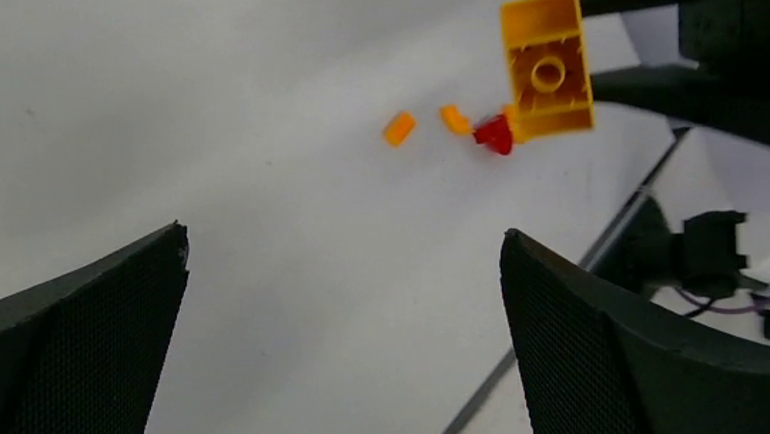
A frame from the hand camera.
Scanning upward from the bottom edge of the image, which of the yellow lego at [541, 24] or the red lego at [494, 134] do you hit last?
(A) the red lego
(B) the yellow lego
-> (B) the yellow lego
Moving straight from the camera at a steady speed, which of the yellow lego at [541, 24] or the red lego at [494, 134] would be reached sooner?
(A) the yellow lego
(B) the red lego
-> (A) the yellow lego
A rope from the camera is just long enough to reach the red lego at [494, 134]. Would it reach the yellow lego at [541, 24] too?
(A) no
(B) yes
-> (B) yes
